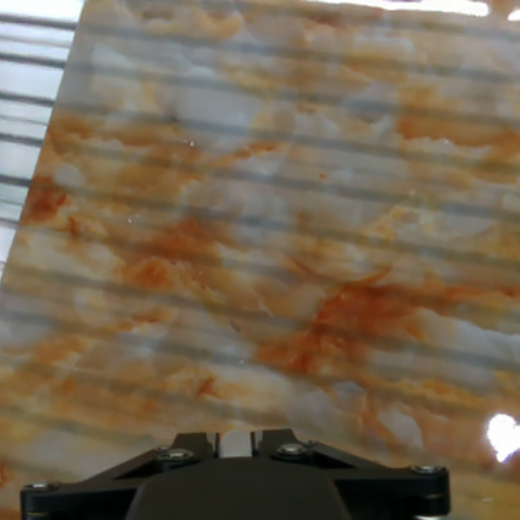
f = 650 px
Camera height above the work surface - 53.9cm
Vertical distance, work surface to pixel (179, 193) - 0.0cm
